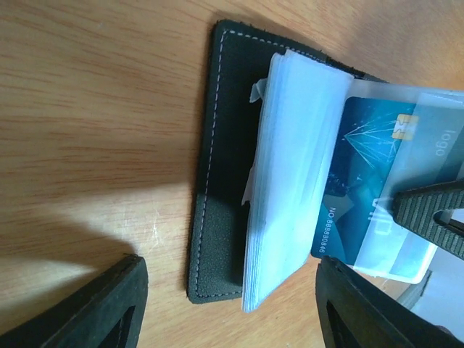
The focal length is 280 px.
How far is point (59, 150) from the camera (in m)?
0.070
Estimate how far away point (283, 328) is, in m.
0.199
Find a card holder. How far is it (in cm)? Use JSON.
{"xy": [242, 50], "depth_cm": 9.5}
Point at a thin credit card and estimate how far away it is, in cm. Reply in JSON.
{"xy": [395, 146], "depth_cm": 12.7}
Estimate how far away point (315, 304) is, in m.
0.227
